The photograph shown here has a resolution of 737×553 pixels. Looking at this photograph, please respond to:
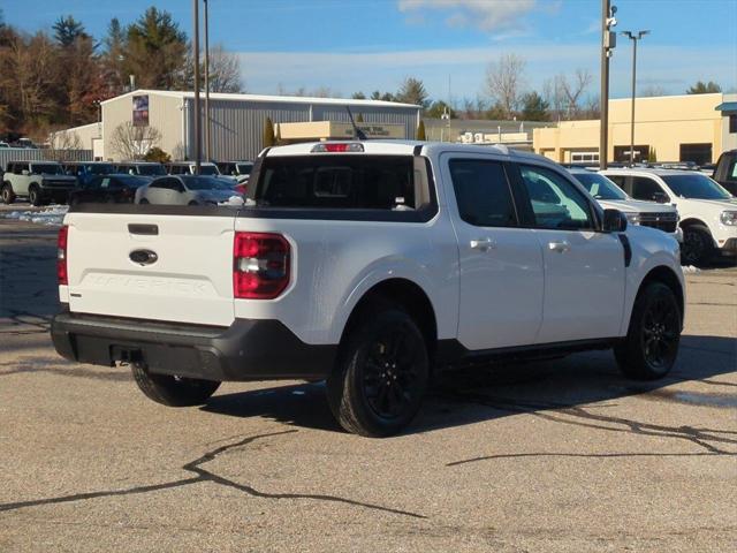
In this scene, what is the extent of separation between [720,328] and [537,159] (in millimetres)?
5417

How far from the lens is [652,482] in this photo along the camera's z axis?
251 inches

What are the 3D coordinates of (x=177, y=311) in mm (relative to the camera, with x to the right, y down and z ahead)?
(-1192, 220, 6758)

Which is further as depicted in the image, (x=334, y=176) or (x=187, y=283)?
(x=334, y=176)

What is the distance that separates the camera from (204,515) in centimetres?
555

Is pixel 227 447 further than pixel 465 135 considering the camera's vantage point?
No

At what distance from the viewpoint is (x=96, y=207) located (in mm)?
7199

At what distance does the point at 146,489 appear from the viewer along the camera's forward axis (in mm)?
6008

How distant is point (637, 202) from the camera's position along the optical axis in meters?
19.7

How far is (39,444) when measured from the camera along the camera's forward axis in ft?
23.1

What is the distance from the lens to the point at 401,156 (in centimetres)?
790

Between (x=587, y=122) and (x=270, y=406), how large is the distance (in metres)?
62.2

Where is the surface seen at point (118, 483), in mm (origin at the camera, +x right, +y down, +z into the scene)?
(-1414, 1167, 6102)

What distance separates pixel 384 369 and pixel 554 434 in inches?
51.3

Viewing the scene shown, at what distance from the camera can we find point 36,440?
7.12 meters

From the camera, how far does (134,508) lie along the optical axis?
18.5ft

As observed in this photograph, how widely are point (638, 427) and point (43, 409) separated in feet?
14.4

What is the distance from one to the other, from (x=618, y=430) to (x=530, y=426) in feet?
2.06

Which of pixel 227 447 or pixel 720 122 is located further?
pixel 720 122

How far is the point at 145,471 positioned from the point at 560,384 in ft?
14.1

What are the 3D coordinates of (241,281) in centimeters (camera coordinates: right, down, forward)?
(-76, 3, 645)

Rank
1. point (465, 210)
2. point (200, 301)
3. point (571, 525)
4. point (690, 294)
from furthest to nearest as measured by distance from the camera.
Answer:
point (690, 294), point (465, 210), point (200, 301), point (571, 525)

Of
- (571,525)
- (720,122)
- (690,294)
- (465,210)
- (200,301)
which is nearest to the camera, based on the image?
(571,525)
